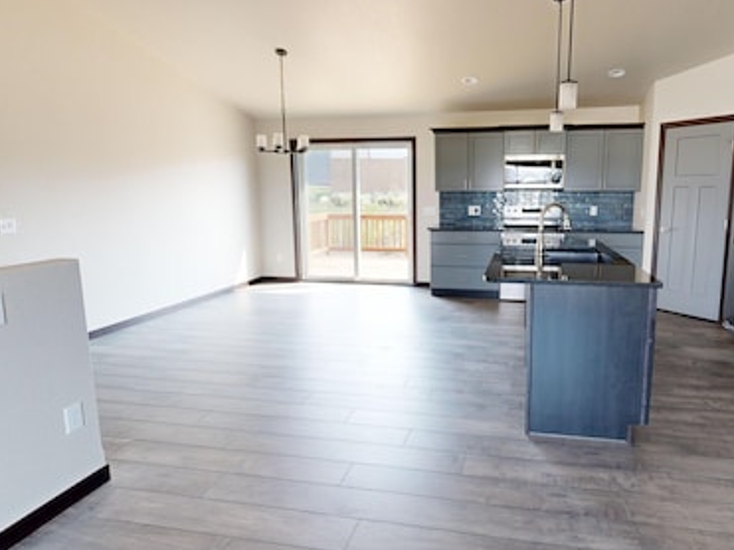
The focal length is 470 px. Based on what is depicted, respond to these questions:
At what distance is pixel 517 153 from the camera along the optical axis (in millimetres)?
5681

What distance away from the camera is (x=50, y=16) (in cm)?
426

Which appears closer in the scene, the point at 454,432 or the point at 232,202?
the point at 454,432

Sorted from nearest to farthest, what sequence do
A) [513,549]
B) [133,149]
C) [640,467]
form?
[513,549], [640,467], [133,149]

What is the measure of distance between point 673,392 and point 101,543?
10.7 ft

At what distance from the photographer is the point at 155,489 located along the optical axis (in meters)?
2.42

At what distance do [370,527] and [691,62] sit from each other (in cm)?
499

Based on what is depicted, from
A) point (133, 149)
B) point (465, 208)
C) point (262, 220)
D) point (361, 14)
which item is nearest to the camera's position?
point (361, 14)

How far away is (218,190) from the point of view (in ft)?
21.6

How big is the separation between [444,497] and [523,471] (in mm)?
448

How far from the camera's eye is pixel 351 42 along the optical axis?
4502 millimetres

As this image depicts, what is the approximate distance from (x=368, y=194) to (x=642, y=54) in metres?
4.02

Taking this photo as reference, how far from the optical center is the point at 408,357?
3.96 meters

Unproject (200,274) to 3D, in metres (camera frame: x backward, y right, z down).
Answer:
(-6.34, -2.02, -0.03)

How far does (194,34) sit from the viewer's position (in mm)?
4737

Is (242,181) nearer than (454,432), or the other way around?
(454,432)

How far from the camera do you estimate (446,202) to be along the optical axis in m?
6.46

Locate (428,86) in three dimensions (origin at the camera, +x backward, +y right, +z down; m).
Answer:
(-5.40, 0.75, -2.22)

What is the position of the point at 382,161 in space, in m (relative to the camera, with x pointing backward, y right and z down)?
(-6.86, 0.28, -1.67)

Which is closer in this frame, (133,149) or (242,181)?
(133,149)

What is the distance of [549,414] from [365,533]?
1.24 m

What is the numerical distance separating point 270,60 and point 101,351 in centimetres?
323

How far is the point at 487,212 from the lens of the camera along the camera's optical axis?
20.5 ft
